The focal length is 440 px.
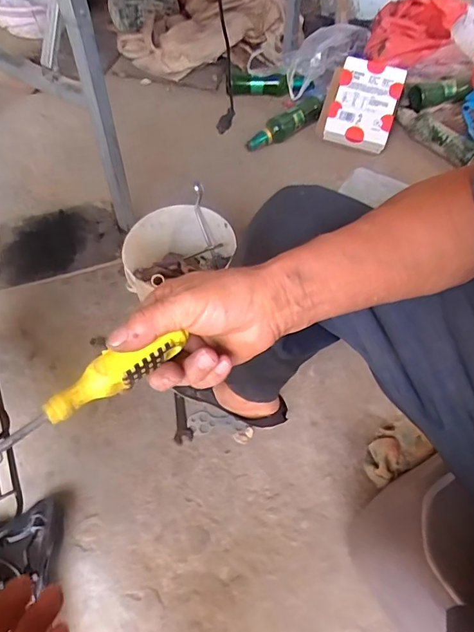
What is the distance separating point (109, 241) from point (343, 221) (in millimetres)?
729

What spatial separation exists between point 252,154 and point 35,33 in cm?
92.2

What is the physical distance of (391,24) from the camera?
43.74 inches

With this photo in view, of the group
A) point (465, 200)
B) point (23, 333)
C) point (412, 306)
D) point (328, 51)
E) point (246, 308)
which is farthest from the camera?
point (328, 51)

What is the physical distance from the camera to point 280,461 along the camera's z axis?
0.798m

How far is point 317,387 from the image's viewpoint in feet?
2.819

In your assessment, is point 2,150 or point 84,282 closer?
point 84,282

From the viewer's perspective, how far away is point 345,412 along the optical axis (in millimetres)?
837

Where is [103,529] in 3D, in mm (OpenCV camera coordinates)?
(-224, 359, 745)

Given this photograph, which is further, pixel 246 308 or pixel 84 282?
pixel 84 282

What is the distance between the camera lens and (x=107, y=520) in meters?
0.750

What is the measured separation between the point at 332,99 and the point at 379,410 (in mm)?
807

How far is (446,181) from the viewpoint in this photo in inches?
14.40

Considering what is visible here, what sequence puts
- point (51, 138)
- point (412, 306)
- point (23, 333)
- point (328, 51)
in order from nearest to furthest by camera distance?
point (412, 306) < point (23, 333) < point (328, 51) < point (51, 138)

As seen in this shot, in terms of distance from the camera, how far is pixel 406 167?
1.143 meters

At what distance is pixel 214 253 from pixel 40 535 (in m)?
0.557

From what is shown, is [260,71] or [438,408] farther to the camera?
[260,71]

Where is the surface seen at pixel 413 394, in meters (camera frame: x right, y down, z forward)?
(0.169, 0.075, 0.419)

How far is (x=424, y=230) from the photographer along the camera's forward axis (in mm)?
349

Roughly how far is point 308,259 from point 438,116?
42.36 inches

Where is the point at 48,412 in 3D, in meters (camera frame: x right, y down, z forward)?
(-0.116, 0.059, 0.272)

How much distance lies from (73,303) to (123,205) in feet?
0.812

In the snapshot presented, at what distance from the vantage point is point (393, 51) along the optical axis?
1.135 m
